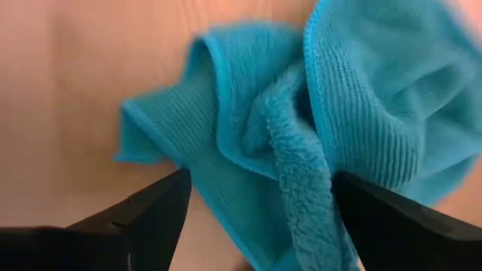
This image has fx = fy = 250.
The TCP must translate sideways to align with the turquoise towel located at (295, 105), by 12 millimetres right.
The forward offset of the turquoise towel located at (295, 105) from the gripper's fingertips along the gripper's pointing direction is 5 millimetres.
